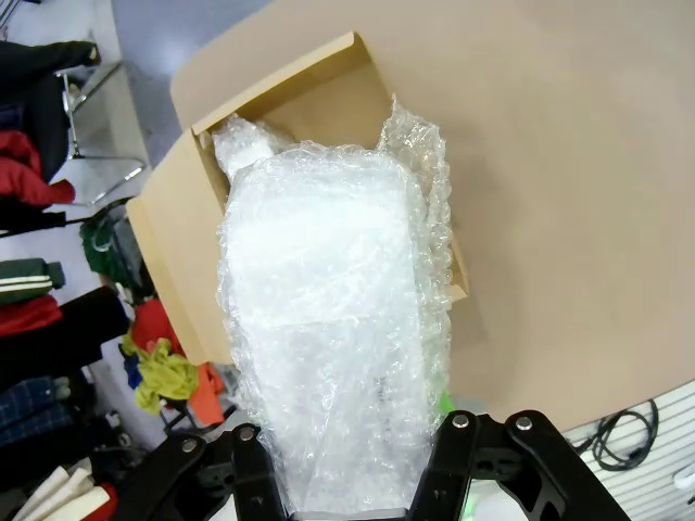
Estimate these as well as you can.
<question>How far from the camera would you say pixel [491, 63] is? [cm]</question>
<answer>34.2 centimeters.</answer>
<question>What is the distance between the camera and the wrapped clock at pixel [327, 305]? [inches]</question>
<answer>3.6 inches.</answer>
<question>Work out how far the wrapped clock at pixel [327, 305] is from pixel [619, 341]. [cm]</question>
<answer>41.8 centimeters.</answer>
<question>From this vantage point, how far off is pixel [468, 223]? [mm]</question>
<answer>386 millimeters.</answer>
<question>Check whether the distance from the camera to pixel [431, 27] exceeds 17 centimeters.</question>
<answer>Yes.</answer>
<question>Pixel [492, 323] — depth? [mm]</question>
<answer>402 millimeters.</answer>
